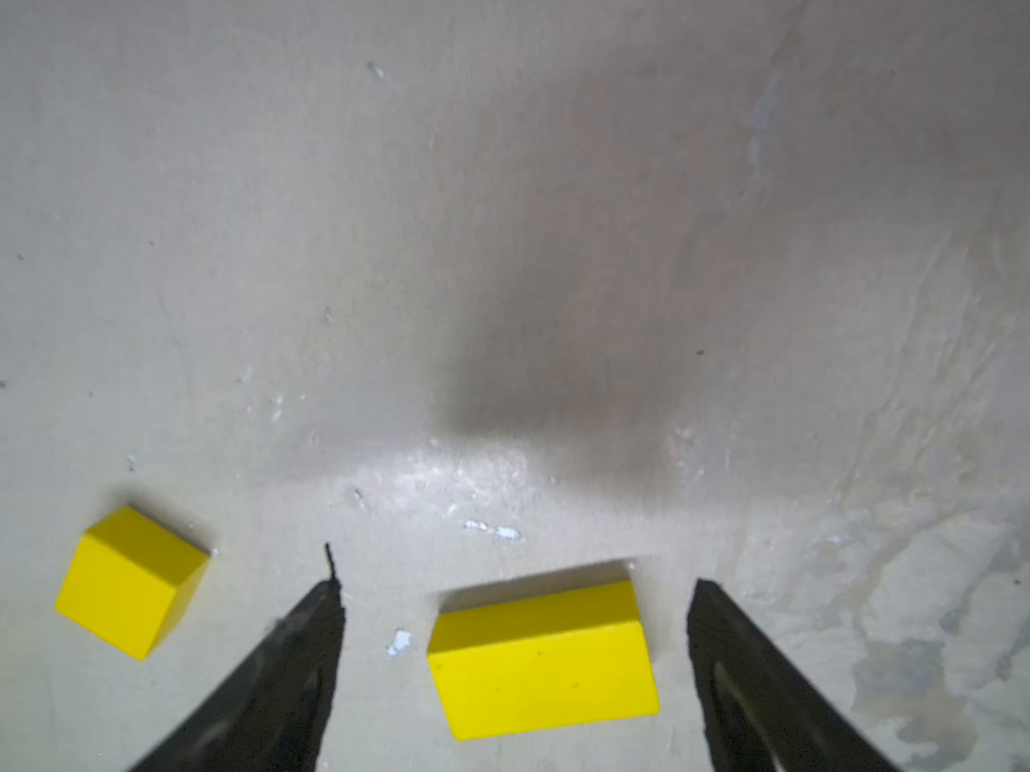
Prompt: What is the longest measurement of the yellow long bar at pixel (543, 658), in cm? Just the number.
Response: 6.0

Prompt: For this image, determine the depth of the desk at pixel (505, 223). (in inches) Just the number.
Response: 4.7

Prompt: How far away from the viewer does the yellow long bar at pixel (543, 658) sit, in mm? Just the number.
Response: 130

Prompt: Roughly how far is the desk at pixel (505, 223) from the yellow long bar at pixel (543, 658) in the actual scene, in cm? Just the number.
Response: 11.0

